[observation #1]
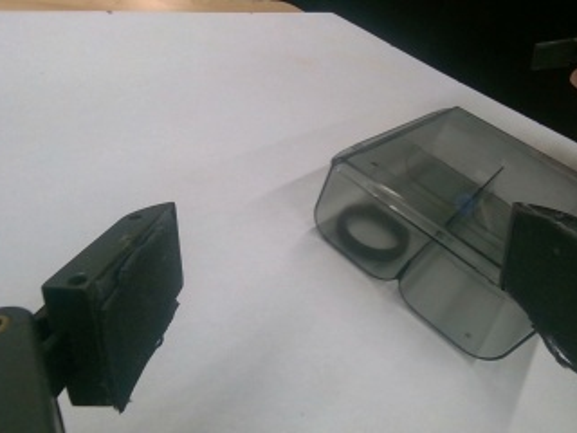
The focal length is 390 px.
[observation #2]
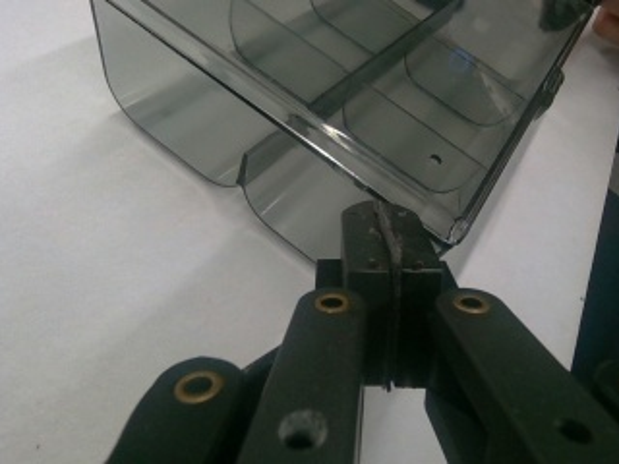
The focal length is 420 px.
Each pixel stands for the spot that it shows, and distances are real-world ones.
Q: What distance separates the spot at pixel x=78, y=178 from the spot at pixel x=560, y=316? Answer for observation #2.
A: approximately 0.18 metres
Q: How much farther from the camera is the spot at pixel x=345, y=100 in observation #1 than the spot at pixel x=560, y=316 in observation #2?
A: 0.24 metres
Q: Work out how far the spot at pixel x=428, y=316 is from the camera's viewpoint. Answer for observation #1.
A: approximately 0.20 metres
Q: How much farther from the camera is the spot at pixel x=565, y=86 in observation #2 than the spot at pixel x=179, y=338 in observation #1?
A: 0.10 metres
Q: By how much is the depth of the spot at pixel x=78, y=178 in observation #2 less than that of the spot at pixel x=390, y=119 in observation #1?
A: 0.26 metres
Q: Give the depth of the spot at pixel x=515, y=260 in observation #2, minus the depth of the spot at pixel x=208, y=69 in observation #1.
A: -0.19 metres
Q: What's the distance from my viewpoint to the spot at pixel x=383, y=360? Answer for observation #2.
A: approximately 0.08 metres
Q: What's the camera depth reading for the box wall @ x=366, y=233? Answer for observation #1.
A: approximately 0.21 metres
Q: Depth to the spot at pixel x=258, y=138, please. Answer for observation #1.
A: approximately 0.29 metres
